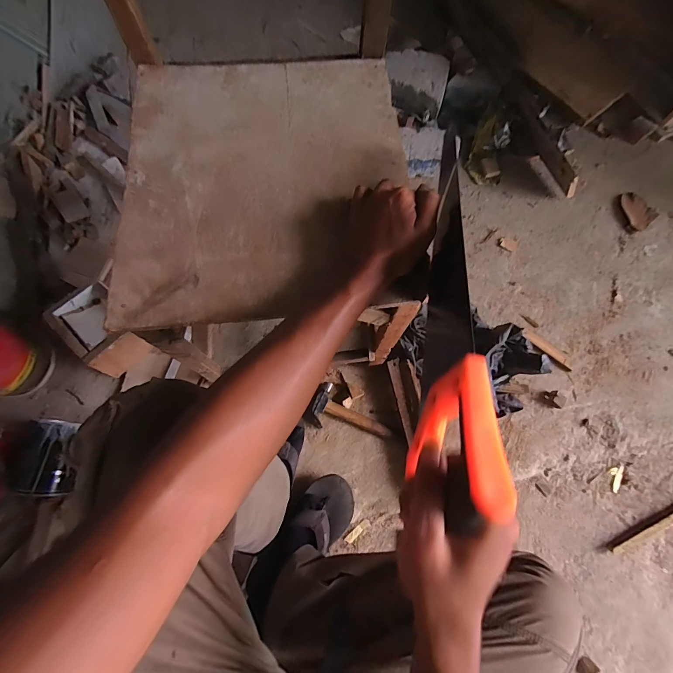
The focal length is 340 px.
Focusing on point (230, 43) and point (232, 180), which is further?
point (230, 43)

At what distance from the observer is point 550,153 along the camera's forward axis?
89.1 centimetres

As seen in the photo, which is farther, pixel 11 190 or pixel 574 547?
pixel 11 190

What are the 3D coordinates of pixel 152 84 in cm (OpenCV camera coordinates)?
(-24.4, -33.5, 45.6)

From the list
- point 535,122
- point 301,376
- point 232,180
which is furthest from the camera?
point 535,122

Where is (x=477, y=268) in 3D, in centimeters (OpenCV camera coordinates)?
(35.5, -17.1, 86.3)

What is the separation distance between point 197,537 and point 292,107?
0.499 metres

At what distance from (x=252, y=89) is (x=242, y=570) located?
825 millimetres

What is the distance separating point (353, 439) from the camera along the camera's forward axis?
0.735 meters

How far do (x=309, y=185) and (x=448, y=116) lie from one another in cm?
82.2

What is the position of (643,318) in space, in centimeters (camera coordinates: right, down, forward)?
(74.9, -4.4, 83.7)

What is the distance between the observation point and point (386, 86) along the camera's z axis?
1.571 feet

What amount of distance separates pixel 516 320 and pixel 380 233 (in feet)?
2.089

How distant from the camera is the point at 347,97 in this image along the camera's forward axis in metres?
0.464

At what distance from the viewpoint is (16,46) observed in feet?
3.379

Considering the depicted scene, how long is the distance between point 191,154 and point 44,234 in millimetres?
663

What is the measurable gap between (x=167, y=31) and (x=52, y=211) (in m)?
0.739

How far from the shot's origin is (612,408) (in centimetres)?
77.1

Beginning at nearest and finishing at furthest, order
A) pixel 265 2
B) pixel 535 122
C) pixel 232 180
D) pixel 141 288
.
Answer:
pixel 141 288 < pixel 232 180 < pixel 535 122 < pixel 265 2

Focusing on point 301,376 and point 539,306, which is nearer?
point 301,376

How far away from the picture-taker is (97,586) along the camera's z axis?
0.155 m

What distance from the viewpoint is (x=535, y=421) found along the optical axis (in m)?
0.755

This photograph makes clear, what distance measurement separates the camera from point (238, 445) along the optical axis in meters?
0.222
